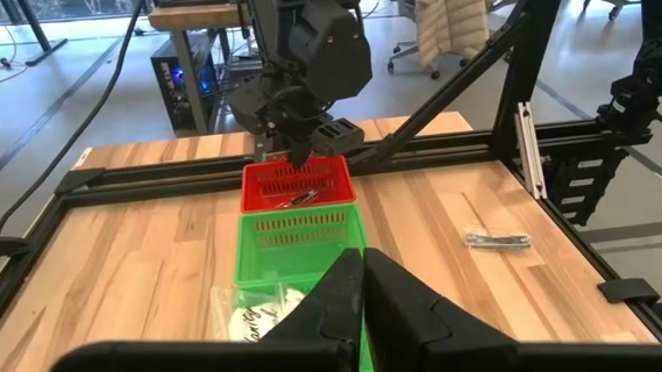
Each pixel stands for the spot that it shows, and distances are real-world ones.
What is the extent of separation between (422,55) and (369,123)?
2.414 metres

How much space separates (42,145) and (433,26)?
279.3 centimetres

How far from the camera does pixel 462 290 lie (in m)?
0.446

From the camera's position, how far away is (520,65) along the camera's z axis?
0.560 metres

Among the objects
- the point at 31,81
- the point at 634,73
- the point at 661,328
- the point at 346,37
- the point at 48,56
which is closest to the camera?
the point at 346,37

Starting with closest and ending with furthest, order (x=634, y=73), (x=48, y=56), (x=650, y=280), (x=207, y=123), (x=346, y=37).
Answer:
1. (x=346, y=37)
2. (x=634, y=73)
3. (x=650, y=280)
4. (x=207, y=123)
5. (x=48, y=56)

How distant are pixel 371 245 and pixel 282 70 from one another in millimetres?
253

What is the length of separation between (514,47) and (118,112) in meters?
2.801

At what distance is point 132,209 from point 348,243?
0.346 metres

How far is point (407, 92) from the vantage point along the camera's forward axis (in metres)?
2.780

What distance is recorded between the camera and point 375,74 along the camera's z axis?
306.6 centimetres

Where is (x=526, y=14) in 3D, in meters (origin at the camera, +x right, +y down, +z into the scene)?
(0.266, -0.233, 0.515)

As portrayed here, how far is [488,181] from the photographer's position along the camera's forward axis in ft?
2.005

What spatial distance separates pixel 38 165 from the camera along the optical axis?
221.1 cm

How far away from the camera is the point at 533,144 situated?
0.588 metres

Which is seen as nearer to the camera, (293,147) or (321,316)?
(321,316)

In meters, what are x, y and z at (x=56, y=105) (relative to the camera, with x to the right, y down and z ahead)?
(-2.095, -0.616, 2.871)

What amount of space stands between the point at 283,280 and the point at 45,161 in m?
2.511

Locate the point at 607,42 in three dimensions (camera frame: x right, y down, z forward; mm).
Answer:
(2586, -1341, 3521)

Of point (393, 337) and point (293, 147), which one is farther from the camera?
point (293, 147)

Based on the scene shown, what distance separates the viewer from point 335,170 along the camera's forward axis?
0.581 metres

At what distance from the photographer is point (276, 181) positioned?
58.9 centimetres

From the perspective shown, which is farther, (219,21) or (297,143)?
(219,21)
